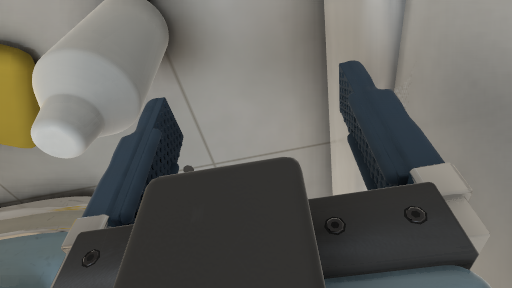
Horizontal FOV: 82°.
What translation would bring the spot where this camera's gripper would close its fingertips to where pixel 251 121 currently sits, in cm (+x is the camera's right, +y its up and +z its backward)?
(-0.5, 0.8, -23.4)

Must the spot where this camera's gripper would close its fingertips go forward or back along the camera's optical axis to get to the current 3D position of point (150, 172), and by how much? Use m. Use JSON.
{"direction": "back", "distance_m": 0.035}

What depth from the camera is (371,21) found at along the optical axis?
18.1 centimetres

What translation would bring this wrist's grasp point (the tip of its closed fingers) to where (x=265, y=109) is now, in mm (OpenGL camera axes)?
(13, 23, -223)

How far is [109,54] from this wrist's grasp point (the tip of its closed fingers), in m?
0.109

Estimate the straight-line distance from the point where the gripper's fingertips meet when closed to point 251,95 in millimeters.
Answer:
211

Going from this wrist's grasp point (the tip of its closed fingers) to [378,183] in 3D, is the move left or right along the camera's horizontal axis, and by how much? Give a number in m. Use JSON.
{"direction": "right", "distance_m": 0.045}

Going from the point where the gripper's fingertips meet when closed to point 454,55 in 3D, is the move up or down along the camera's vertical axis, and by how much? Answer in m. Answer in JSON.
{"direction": "up", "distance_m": 0.018}

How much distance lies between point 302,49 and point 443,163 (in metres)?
0.268

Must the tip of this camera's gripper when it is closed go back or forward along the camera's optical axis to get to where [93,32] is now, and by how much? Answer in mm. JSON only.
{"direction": "forward", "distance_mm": 47}

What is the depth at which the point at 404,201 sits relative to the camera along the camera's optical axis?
0.069m

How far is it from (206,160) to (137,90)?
0.236 metres

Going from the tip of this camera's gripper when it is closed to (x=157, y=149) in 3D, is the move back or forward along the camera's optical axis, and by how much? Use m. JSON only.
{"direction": "back", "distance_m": 0.023}

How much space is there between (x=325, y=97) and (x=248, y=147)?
0.418 feet

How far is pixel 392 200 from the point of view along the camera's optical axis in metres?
0.069

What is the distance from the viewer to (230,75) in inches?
13.57

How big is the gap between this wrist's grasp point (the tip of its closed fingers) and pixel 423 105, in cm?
9.7

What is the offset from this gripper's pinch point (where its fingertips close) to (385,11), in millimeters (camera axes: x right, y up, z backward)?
(76, 55, -15)

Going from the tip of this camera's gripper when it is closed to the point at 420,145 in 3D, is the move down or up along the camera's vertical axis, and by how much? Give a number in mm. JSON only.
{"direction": "down", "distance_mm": 22}

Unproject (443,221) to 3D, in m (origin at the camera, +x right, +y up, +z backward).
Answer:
(0.040, -0.017, -0.063)
